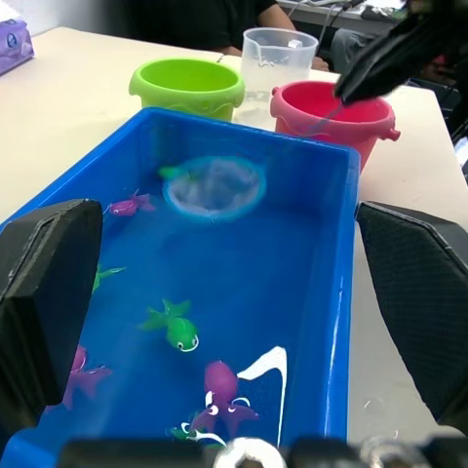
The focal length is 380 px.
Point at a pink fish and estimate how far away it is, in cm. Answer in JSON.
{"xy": [128, 207], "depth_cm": 32.3}
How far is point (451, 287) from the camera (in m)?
0.06
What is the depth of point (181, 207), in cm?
32.4
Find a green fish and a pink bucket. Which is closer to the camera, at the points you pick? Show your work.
Green fish: at (181, 335), depth ≈ 23.2 cm
Pink bucket: at (300, 117), depth ≈ 32.0 cm
Compare the depths: 23.2 < 32.0
Answer: green fish
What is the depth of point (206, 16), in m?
0.92
